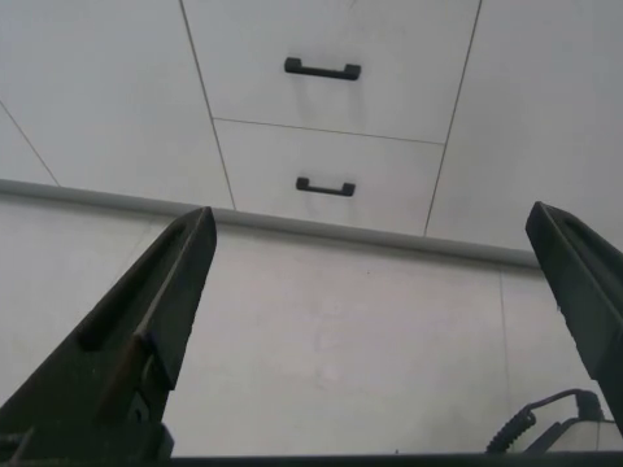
- Estimate depth: pixel (x=177, y=420).
- 707 millimeters
- Which sits in front relative to the camera, pixel (x=611, y=315) or pixel (x=334, y=209)?
- pixel (x=611, y=315)
- I need to know: is pixel (x=431, y=257) over 2000 millimeters from the camera? Answer yes or no.
- no
- What's the distance to pixel (x=366, y=422) from the camera position?
- 688 millimeters
- I want to know how far pixel (x=223, y=282) is from the camera.
- 862 millimeters
- What's the depth to pixel (x=295, y=218)?
- 835 millimeters
- Based on this photo, what's the distance between pixel (x=431, y=257) and pixel (x=223, y=282)?
- 431 millimeters
- What's the straight distance from pixel (x=177, y=420) over to pixel (x=295, y=218)?
- 407 millimeters
